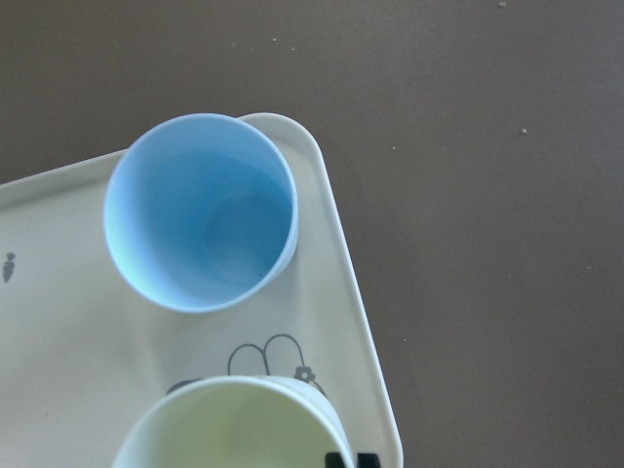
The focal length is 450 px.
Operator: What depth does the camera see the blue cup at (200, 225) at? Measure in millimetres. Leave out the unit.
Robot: 246
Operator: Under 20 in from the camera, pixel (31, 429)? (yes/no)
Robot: yes
